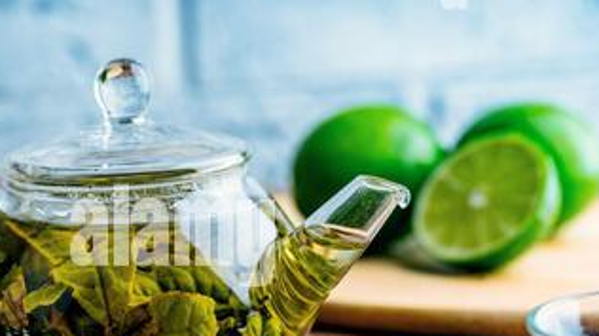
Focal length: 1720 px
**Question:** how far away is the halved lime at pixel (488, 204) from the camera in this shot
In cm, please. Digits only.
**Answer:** 66.9

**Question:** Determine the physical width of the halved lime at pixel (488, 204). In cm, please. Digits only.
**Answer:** 6.0

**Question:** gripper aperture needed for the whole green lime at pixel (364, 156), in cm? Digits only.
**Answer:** 5.8

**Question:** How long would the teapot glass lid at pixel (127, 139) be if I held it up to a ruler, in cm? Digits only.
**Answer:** 7.0

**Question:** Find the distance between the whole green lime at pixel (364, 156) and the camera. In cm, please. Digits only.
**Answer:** 69.5

